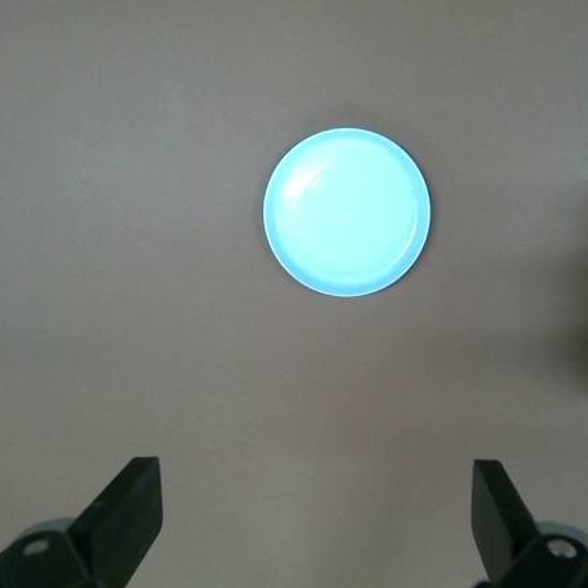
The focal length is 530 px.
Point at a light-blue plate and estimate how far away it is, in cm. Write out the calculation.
Position in the image: (347, 202)
Edges: (288, 153), (405, 271)
Size in the image = √((405 - 288)² + (271 - 153)²) = 166 px
Real size ≈ 18.5 cm
Distance = focal length × real size / size in the image = 530 × 18.5 / 166 = 59.1 cm
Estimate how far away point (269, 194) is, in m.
0.592
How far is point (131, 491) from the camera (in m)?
0.131
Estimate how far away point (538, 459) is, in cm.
63.6
